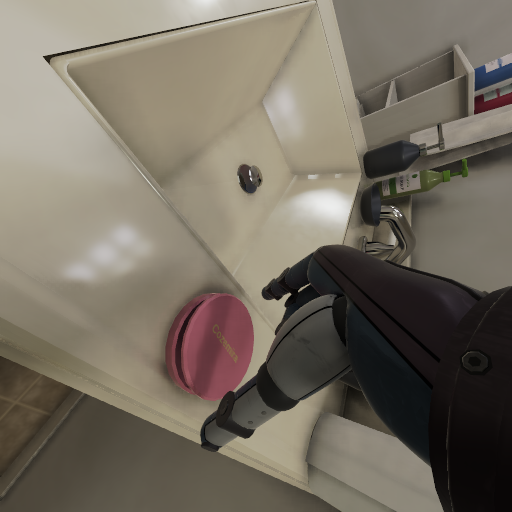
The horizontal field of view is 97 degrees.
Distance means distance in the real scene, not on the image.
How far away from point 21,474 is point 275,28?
1.19 m

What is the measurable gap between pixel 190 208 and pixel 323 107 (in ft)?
1.24

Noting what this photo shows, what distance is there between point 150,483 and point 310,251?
548mm

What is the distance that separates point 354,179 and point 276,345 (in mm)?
558

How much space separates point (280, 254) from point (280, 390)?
321 mm

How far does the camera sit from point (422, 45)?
938 mm

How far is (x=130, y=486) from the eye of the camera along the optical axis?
461mm

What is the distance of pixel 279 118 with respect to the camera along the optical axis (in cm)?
48.7

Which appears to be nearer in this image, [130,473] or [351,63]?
[130,473]

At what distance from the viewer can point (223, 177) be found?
1.211ft

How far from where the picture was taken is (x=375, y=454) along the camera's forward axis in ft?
0.78

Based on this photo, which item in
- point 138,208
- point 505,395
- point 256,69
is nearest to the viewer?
point 505,395

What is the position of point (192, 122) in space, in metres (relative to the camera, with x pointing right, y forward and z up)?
(-0.073, 0.261, 0.154)

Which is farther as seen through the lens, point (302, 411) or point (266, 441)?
point (302, 411)

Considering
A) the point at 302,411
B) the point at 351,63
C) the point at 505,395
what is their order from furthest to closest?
the point at 351,63 > the point at 302,411 > the point at 505,395

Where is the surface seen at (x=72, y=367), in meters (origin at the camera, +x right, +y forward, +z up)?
(-0.086, 0.107, -0.052)

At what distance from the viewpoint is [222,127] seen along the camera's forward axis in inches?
14.09

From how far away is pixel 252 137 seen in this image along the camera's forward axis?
437 millimetres

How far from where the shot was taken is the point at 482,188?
1.842 ft

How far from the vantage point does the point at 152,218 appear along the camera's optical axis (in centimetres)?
14.0

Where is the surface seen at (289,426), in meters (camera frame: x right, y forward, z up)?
(0.036, 0.241, -0.181)

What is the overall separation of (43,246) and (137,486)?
0.60 meters

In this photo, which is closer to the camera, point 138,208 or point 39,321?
point 39,321
